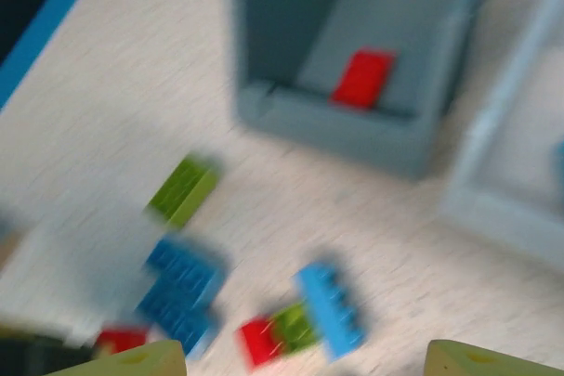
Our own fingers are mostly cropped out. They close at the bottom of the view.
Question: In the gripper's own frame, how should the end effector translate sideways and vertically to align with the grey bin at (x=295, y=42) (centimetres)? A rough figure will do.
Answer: left 1 cm and up 7 cm

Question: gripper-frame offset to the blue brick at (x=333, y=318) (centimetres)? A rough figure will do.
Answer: right 2 cm, down 9 cm and forward 12 cm

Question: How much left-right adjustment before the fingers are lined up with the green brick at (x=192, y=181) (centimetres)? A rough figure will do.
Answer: left 9 cm

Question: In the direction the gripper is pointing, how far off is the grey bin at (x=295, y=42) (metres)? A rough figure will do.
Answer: 0.28 m

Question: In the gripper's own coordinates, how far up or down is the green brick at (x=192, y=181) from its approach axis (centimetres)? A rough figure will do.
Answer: down 4 cm

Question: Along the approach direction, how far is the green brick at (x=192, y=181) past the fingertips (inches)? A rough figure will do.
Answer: 9 in

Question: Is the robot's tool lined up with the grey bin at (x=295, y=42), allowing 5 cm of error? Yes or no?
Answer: no

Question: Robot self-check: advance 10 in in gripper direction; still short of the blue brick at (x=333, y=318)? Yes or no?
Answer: no

